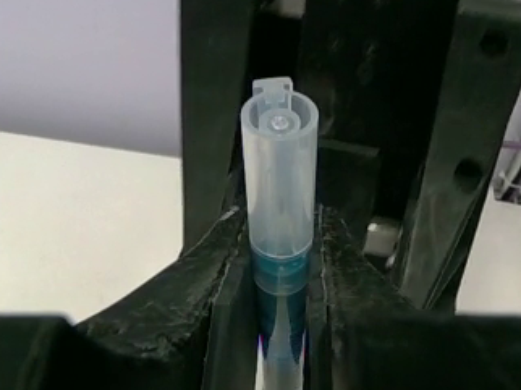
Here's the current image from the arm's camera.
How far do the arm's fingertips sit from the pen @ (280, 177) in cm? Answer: 4.6
